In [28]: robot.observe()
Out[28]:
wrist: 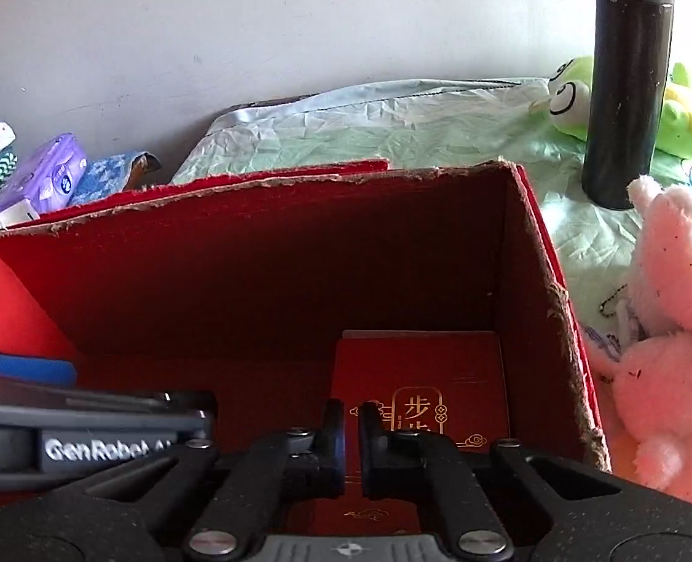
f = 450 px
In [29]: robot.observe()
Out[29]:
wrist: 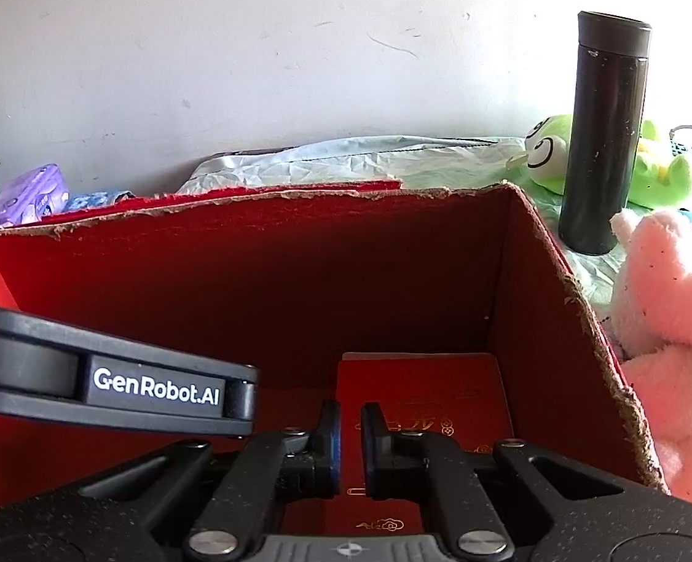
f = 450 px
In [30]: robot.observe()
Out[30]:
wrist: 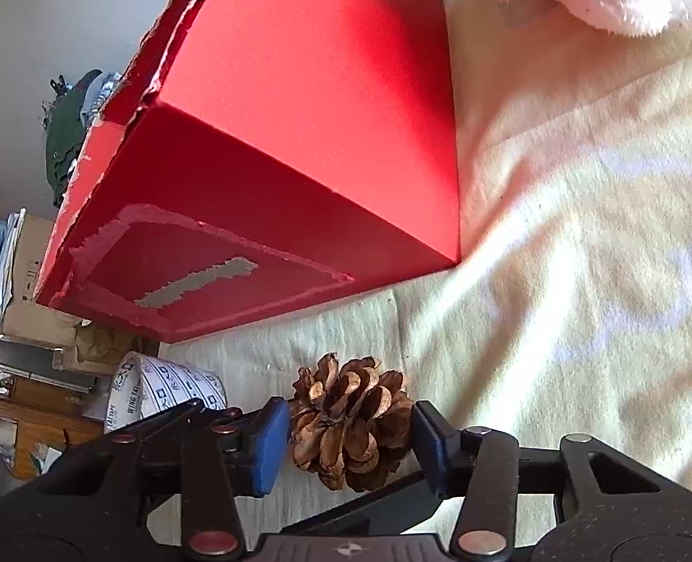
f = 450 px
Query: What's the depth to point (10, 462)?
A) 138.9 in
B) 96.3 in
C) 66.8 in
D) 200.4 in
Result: C) 66.8 in
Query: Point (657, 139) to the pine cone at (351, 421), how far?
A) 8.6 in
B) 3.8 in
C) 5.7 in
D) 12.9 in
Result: C) 5.7 in
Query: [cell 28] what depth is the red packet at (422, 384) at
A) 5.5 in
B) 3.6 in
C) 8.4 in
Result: C) 8.4 in
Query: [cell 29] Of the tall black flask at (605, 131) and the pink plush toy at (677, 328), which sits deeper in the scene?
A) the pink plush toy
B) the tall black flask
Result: B) the tall black flask
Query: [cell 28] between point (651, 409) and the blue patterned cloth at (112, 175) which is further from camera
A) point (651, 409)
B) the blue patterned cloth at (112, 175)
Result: B) the blue patterned cloth at (112, 175)
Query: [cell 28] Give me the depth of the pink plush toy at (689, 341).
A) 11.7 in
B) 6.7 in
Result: B) 6.7 in
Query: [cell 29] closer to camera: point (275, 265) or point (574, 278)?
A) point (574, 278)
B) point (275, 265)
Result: A) point (574, 278)
